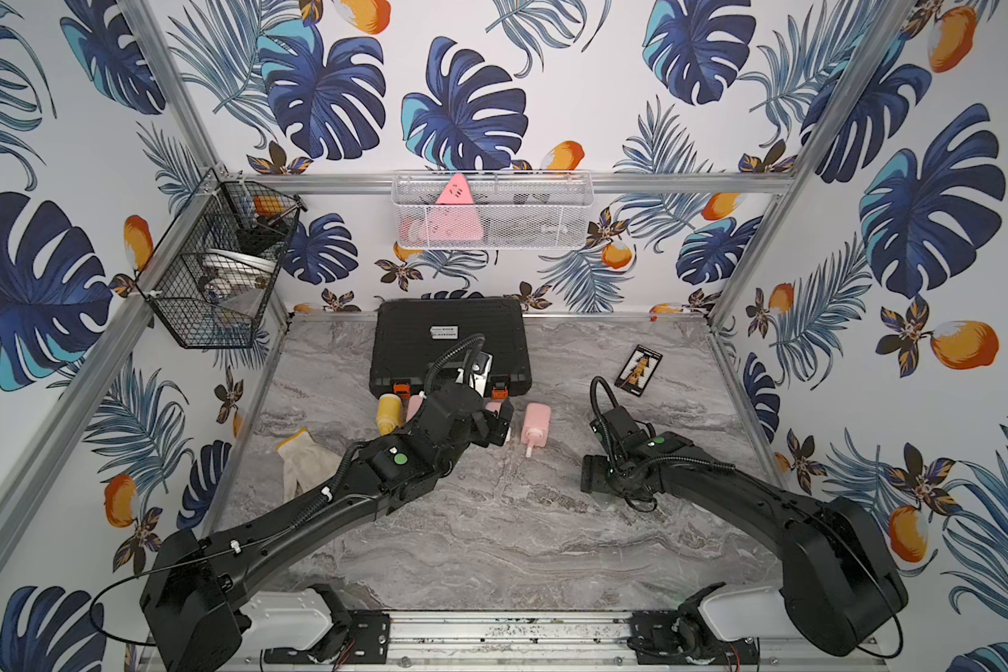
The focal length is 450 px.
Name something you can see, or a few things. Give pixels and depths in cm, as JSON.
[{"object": "black plastic tool case", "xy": [408, 334], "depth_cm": 110.9}]
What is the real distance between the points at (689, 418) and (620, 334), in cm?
28.5
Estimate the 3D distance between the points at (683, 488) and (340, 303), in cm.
99.7
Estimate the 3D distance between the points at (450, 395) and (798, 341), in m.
0.82
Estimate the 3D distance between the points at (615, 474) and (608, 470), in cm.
4.2
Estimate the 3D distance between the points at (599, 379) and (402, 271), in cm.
62.8
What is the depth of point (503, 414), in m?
0.69
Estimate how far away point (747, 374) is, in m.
1.14
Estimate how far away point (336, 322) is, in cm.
123.5
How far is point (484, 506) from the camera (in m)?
0.91
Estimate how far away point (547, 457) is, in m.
0.98
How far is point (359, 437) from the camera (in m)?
1.01
